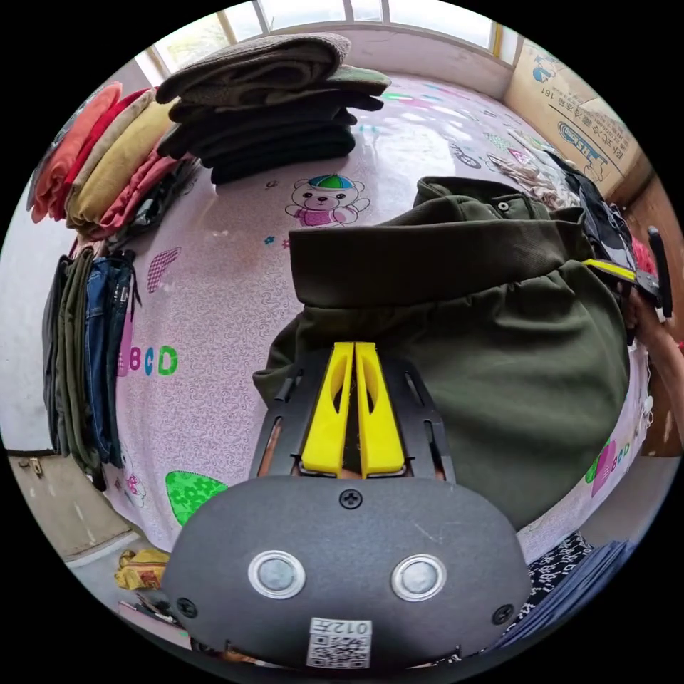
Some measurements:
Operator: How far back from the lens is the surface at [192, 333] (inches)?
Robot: The camera is 9.1 in from the surface at [192, 333].
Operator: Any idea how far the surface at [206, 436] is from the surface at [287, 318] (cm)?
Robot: They're about 19.0 cm apart.
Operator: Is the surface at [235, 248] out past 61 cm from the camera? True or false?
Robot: False.
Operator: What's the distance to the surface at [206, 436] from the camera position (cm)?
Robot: It's about 21.0 cm away.
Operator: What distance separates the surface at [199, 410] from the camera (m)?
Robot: 0.215 m or so.
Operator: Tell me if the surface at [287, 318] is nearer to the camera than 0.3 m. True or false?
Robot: True.
